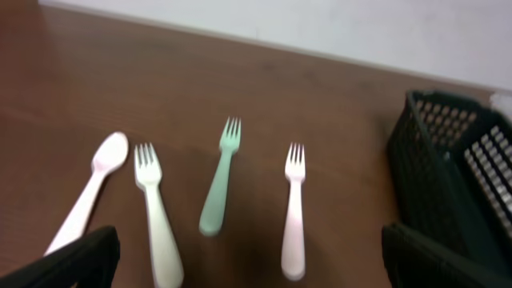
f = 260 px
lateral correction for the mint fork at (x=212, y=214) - left
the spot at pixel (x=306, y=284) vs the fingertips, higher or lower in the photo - lower
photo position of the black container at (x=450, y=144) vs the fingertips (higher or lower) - higher
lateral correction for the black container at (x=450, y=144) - 0.280 m right
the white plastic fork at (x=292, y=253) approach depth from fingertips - 0.108 m
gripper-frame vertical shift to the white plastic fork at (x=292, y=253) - 0.133 m down
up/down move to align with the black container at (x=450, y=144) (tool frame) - 0.093 m down
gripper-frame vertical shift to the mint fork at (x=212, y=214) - 0.110 m down
